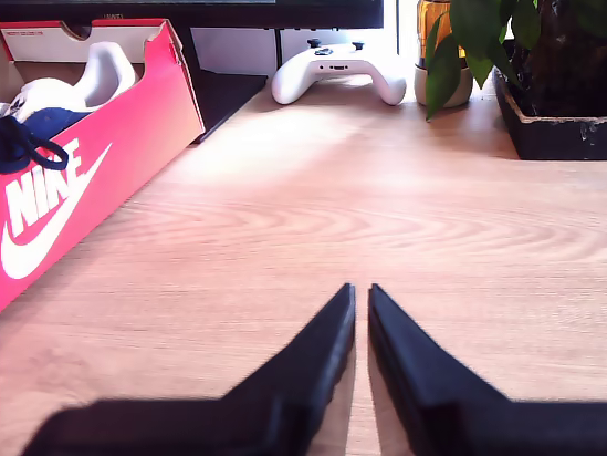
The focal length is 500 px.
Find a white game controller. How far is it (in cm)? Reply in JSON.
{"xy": [317, 63], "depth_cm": 58.8}
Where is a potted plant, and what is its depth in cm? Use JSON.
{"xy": [573, 99], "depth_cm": 49.7}
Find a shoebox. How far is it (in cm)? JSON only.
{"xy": [44, 209], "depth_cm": 34.0}
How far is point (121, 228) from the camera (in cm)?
40.4
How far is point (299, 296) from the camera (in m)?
0.326
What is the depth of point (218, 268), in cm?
35.4
